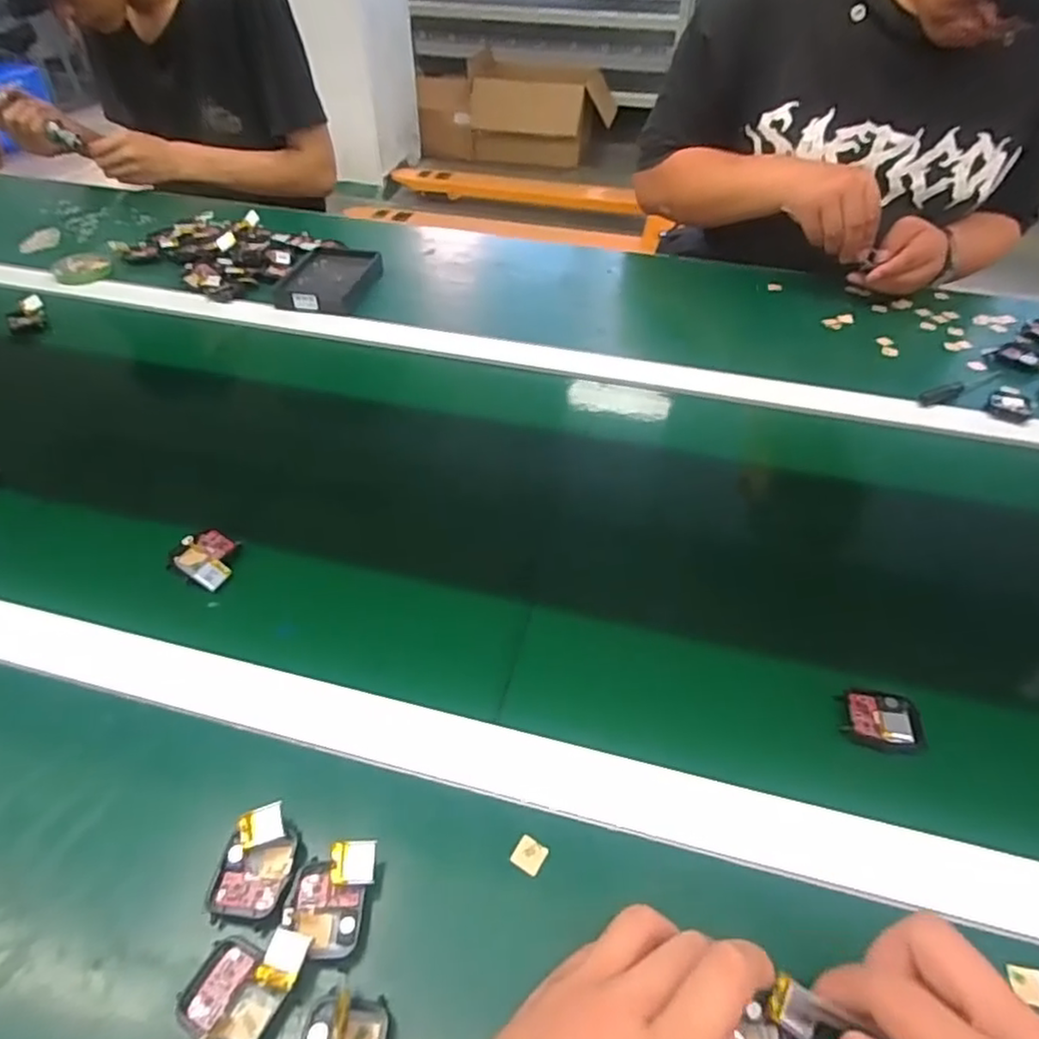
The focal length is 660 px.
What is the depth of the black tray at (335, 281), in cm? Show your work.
Opposite edges: (274, 303), (381, 257)
Physical span ≈ 14.4 cm
Apparent span = √((381 − 274)² + (303 − 257)²) = 116 px
Distance = focal length × physical span ÷ apparent span = 660 × 14.4 ÷ 116 = 81.9 cm
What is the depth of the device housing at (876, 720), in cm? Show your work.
Opposite edges: (842, 716), (921, 725)
Physical span ≈ 5.0 cm
Apparent span = √((921 − 842)² + (725 − 716)²) = 80 px
Distance = focal length × physical span ÷ apparent span = 660 × 5.0 ÷ 80 = 41.2 cm
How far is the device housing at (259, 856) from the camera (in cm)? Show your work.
Opposite edges: (280, 801), (234, 922)
Physical span ≈ 6.7 cm
Apparent span = √((280 − 234)² + (922 − 801)²) = 129 px
Distance = focal length × physical span ÷ apparent span = 660 × 6.7 ÷ 129 = 34.3 cm
